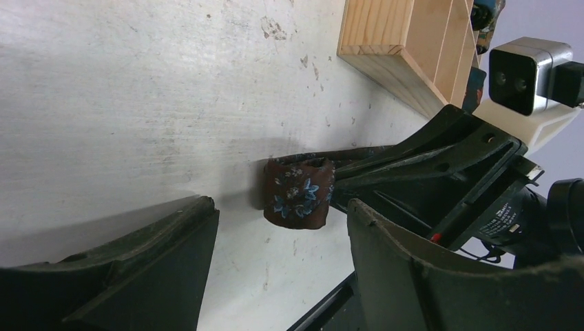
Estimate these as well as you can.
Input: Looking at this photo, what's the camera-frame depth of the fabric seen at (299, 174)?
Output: ~16.0 centimeters.
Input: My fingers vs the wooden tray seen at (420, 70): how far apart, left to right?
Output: Right by 11.0 centimeters.
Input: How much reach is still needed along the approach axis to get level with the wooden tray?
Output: ~13.5 centimeters.
